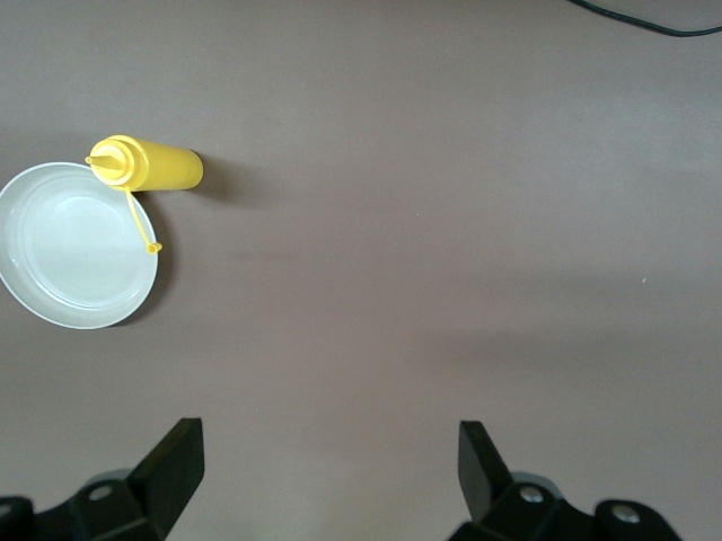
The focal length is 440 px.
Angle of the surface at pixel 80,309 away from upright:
65 degrees
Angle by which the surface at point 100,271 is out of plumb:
88 degrees
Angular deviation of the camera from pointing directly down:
12 degrees
